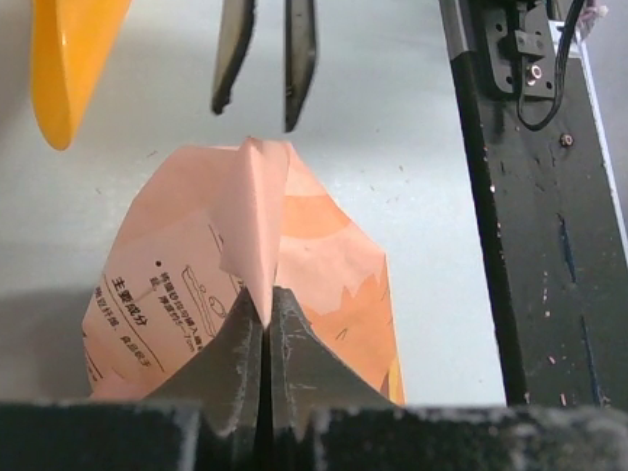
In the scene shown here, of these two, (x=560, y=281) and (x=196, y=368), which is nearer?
(x=196, y=368)

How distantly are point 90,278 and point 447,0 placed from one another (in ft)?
1.02

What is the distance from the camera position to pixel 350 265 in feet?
0.63

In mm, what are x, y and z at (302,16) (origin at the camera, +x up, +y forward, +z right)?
(50, 127, -3)

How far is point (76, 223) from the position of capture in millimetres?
256

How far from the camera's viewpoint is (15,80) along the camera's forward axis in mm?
254

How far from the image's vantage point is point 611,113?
18.29 inches

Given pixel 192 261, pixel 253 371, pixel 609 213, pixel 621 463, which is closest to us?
pixel 621 463

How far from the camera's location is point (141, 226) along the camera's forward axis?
0.575ft

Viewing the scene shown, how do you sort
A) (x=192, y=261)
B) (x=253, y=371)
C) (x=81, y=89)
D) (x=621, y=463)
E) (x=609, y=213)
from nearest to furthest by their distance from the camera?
(x=621, y=463) → (x=253, y=371) → (x=192, y=261) → (x=81, y=89) → (x=609, y=213)

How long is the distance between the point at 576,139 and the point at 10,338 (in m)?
0.40

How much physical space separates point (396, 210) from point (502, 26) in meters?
0.17

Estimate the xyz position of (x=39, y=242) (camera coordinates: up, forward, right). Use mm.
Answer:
(-3, 247, -124)

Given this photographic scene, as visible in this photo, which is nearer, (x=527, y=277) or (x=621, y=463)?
(x=621, y=463)

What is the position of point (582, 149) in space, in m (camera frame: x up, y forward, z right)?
(0.064, 0.434, 0.199)

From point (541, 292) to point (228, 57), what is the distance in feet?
1.08

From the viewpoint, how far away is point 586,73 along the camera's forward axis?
0.46m

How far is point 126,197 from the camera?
26.9 cm

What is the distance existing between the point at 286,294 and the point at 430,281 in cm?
22.1

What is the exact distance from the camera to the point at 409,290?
1.121 feet

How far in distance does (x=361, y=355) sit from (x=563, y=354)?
236 mm

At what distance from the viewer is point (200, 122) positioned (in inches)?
11.64

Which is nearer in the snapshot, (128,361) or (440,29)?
(128,361)
